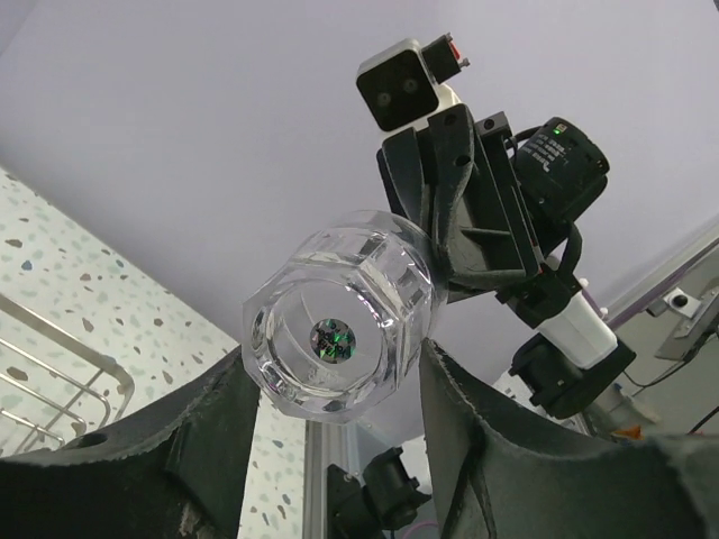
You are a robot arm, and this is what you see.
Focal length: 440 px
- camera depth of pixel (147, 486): 0.064 m
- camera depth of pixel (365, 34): 0.643 m
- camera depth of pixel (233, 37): 0.640 m
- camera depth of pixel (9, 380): 0.420 m
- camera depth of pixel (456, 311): 0.846 m
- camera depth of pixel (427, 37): 0.646 m
